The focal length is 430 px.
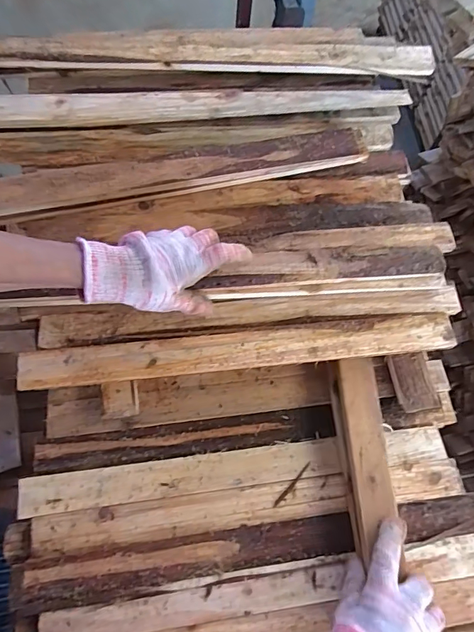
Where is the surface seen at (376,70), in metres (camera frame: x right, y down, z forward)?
(0.200, -0.352, 0.618)

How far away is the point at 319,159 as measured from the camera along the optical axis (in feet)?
1.822

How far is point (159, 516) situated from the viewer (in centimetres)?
47.4

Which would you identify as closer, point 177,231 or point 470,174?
point 177,231

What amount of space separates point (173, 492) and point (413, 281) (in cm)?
37.1

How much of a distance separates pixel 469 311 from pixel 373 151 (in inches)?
34.09

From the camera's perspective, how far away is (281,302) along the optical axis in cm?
51.1

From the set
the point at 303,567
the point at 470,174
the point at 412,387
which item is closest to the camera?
the point at 303,567

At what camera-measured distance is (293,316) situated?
0.510 m

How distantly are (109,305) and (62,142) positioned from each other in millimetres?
237

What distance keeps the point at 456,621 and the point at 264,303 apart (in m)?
0.402

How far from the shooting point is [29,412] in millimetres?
1339

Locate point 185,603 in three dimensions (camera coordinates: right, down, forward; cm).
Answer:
(-5.3, 29.6, 44.4)

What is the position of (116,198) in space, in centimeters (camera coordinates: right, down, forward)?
(-15.0, -14.6, 53.8)

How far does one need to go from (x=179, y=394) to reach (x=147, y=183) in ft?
0.860

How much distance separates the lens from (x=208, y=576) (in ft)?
1.493

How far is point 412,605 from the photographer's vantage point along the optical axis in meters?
0.405

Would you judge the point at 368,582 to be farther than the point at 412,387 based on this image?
No

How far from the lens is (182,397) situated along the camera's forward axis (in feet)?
1.721

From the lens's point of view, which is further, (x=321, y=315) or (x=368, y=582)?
(x=321, y=315)

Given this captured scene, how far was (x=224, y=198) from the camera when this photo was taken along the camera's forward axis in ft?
1.848

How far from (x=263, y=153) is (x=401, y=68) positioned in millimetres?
261

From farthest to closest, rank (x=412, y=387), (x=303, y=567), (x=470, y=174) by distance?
(x=470, y=174), (x=412, y=387), (x=303, y=567)
